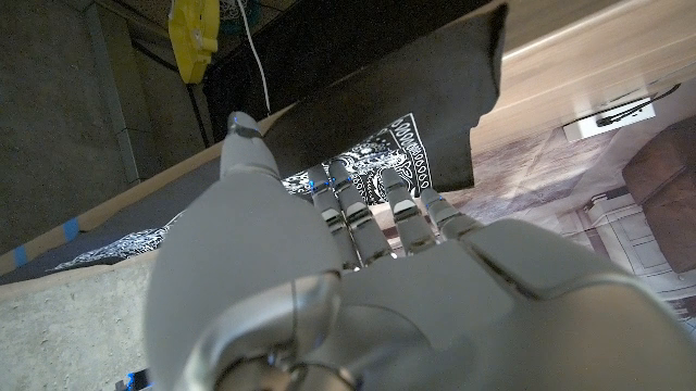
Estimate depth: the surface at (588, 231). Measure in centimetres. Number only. 64
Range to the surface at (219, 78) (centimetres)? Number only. 107
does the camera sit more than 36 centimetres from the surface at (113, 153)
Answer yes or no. yes
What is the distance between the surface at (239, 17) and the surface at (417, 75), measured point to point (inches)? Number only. 45
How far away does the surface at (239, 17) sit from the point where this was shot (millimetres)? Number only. 958
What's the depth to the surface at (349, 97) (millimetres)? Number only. 120
